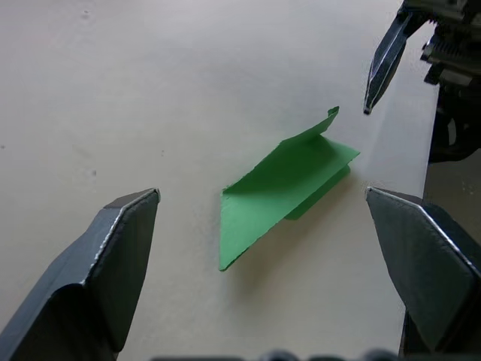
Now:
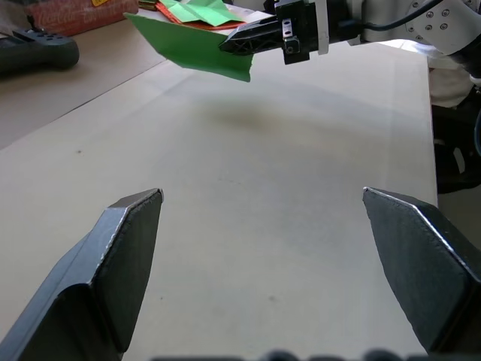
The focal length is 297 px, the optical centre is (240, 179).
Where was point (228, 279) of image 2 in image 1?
[227, 154]
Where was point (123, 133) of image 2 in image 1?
[133, 11]
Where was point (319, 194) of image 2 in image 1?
[323, 103]
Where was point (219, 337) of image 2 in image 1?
[215, 197]
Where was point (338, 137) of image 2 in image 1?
[350, 59]
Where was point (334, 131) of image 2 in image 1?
[347, 54]
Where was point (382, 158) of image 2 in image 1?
[389, 86]
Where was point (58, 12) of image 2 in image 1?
out of view
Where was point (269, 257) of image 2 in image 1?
[269, 145]
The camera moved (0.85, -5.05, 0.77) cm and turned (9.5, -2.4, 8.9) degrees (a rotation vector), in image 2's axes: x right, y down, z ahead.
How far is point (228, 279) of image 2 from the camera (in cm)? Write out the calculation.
Same point in image 1: (227, 154)
Lens distortion: small
Without the rotation = (227, 154) rotated by (-9.5, 2.4, -8.9) degrees = (240, 205)
Parallax in y = 205 - 279 = -74 px
Pixels from centre = 205 - 179 = 26 px
Depth = (focal length * move down - pixels from centre * move ahead) / parallax = (297 * (-5.05) - 26 * 0.77) / (-74) = (-1499.85 - 20.02) / (-74) = -1519.87 / (-74) = 20.5 cm
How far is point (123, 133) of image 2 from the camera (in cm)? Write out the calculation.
Same point in image 1: (133, 11)
Lens distortion: small
Without the rotation = (133, 11) rotated by (-9.5, 2.4, -8.9) degrees = (135, 88)
Parallax in y = 88 - 133 = -45 px
Pixels from centre = 88 - 179 = -91 px
Depth = (focal length * move down - pixels from centre * move ahead) / parallax = (297 * (-5.05) - (-91) * 0.77) / (-45) = (-1499.85 - (-70.07)) / (-45) = -1429.78 / (-45) = 31.8 cm
